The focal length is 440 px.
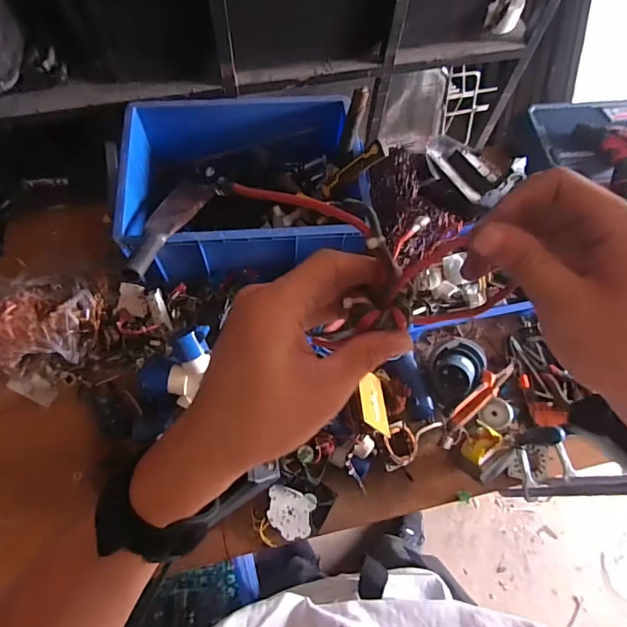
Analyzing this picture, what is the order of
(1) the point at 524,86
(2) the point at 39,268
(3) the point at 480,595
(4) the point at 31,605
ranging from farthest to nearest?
(1) the point at 524,86, (3) the point at 480,595, (2) the point at 39,268, (4) the point at 31,605

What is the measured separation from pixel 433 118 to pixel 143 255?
1.184 m

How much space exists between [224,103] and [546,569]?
5.632 ft

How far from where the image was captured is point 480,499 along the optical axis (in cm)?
150.2

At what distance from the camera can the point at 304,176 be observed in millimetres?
1048

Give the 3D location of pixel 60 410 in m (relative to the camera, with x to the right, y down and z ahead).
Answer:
(-0.490, 0.188, 0.846)

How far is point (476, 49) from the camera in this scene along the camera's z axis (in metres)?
1.100

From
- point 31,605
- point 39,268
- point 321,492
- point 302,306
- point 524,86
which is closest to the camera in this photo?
point 302,306

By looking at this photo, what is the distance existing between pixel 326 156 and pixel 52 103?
0.613 meters

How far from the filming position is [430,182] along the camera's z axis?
3.070 feet

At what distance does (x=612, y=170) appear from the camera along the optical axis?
1.028 m

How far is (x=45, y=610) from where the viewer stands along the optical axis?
9.40 inches

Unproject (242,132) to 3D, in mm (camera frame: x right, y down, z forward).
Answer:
(-166, -425, 1025)

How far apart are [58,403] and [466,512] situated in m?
1.302

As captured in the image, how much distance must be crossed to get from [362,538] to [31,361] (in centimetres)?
108.4

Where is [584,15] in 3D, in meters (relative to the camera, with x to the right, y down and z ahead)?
(0.948, -1.044, 1.526)

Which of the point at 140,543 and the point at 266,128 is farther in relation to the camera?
the point at 266,128

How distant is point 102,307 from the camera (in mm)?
889

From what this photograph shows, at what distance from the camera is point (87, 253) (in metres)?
1.026

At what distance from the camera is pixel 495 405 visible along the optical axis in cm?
87.5

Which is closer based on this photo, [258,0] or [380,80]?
[258,0]

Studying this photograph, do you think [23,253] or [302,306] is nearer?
[302,306]

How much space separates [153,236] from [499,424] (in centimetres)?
74.9
